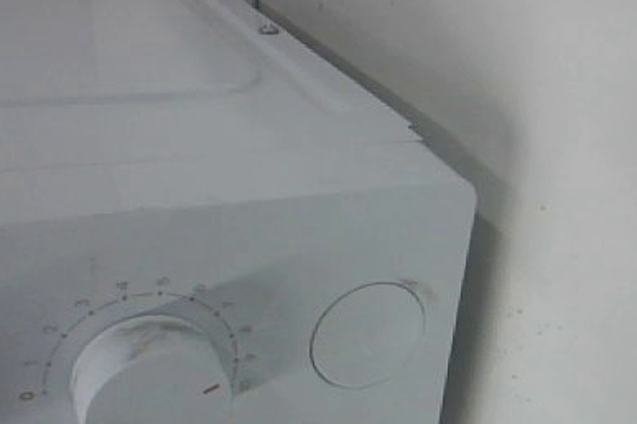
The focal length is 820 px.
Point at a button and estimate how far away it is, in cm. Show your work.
Position in the image: (367, 334)
Endpoints: (323, 379), (412, 290)
Apparent size = sqrt((412 - 323)^2 + (379 - 290)^2) = 126 px
True size: about 3.4 cm
Distance = focal length * true size / apparent size = 820 * 3.4 / 126 = 22.1 cm
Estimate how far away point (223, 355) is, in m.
0.21
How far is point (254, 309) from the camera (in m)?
0.21
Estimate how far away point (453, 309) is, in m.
0.23
